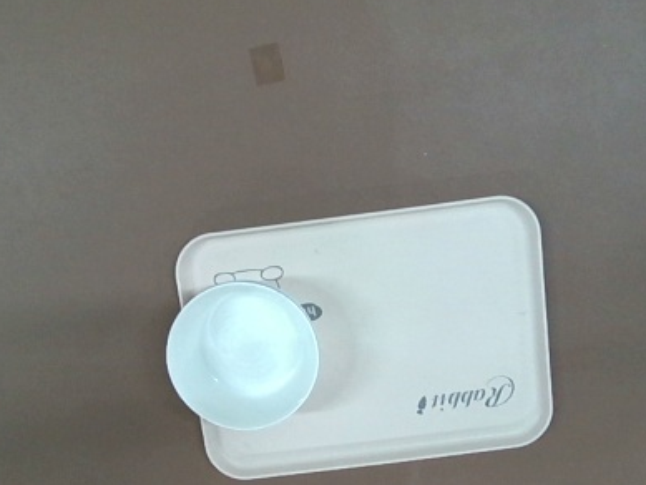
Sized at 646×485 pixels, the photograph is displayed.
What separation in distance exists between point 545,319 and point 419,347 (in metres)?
0.11

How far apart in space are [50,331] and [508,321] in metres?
0.40

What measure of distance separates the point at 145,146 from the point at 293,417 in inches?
10.30

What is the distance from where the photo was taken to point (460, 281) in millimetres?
544

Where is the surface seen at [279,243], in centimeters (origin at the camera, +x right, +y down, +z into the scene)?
(-3.6, 0.1, 54.1)

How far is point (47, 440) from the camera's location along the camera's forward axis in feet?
1.83

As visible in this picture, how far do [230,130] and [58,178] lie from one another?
14.9cm

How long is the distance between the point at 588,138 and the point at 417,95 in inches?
5.70

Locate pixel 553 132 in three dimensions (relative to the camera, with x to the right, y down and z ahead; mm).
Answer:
(188, -89, 535)

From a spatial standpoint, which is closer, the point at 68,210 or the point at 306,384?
the point at 306,384

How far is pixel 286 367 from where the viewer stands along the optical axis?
0.53m

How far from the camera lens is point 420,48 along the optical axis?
52.9 centimetres

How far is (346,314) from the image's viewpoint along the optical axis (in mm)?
547

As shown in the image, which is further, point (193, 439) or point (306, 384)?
point (193, 439)

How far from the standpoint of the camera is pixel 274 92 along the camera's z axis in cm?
53.2

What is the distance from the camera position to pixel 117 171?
53.7cm

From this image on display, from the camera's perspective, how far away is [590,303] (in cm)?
54.8

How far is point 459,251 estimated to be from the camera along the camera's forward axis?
1.778ft

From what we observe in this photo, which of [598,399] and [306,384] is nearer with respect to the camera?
[306,384]

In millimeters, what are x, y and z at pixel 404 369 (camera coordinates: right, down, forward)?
(70, 110, 551)

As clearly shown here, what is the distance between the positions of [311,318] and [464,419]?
162mm
